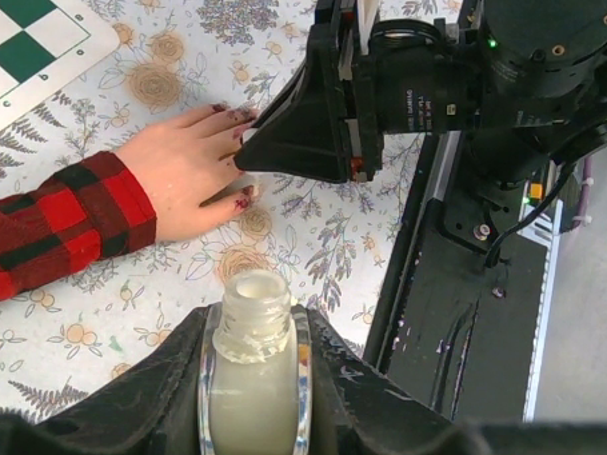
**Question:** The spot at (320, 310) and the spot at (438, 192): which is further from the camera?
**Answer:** the spot at (438, 192)

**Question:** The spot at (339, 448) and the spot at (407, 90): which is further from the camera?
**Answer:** the spot at (407, 90)

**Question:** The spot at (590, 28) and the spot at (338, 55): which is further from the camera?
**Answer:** the spot at (338, 55)

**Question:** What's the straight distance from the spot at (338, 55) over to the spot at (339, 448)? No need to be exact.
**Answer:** 10 inches

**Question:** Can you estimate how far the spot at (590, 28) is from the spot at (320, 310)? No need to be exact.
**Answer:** 10 inches

